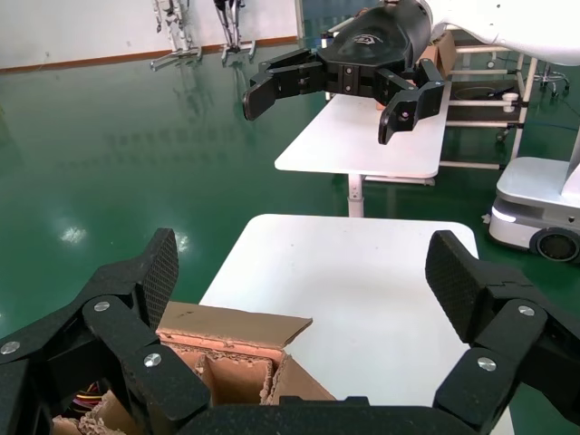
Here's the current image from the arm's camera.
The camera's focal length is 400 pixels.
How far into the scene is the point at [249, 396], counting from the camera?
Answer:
Approx. 16.1 in
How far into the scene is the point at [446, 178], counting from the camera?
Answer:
Approx. 92.3 in
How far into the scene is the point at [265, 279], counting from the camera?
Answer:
Approx. 35.1 in
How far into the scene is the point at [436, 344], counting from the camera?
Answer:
Approx. 27.4 in
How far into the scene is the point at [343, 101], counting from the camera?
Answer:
Approx. 76.7 in
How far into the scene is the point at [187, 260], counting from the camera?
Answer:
Approx. 82.3 in
